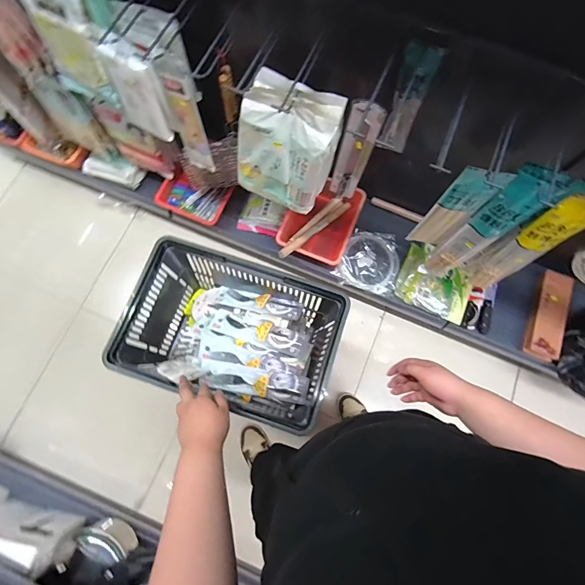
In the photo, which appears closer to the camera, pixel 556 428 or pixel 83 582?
pixel 556 428

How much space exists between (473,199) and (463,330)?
0.721 m

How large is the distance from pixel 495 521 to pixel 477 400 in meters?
0.171

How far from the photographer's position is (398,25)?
2.594 feet

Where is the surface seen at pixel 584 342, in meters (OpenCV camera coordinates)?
(1.112, 0.191, 1.324)

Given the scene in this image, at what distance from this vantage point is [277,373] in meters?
0.803

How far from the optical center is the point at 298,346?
0.818 meters

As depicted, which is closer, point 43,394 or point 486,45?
point 486,45

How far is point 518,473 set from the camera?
415 mm

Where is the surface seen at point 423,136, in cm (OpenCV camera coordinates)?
(52.2, -62.4, 138.5)

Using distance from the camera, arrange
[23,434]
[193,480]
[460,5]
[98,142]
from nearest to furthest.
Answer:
[193,480] → [460,5] → [98,142] → [23,434]

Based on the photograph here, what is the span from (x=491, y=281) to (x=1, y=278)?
7.382ft

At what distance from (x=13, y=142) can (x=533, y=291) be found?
2265mm

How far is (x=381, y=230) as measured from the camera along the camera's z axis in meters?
1.450

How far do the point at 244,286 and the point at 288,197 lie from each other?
29.1cm

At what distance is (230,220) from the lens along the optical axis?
4.788 feet

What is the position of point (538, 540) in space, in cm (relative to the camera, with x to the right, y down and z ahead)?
(27.2, 27.5, 38.4)

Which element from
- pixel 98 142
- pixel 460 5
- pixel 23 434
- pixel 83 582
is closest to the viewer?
pixel 460 5

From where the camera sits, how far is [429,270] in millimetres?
1120

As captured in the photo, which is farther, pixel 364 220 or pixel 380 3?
pixel 364 220

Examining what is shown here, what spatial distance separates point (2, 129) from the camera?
144.6cm

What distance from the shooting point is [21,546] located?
0.954 m

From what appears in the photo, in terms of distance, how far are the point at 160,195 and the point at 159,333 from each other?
1.961 feet
